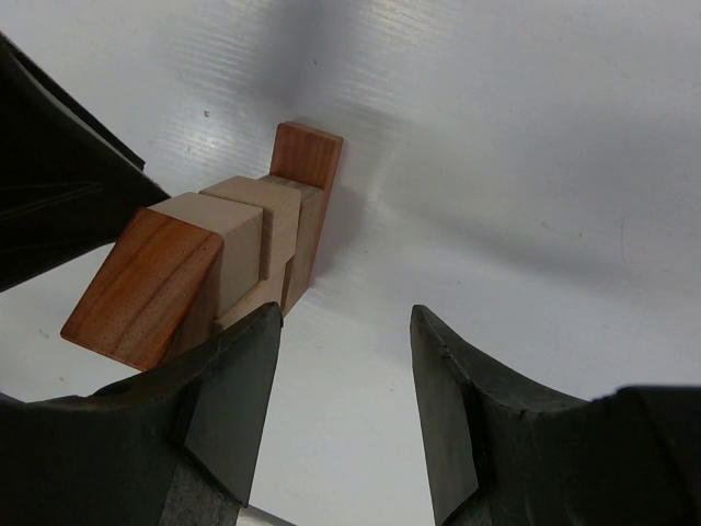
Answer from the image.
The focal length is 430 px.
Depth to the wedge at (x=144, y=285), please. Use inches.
4.8 inches
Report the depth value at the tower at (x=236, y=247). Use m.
0.138 meters
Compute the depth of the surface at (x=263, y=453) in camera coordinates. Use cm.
31.2 centimeters
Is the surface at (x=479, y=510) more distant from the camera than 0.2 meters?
no
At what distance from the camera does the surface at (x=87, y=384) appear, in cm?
32.8 centimeters
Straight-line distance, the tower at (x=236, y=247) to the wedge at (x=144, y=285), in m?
0.030 meters
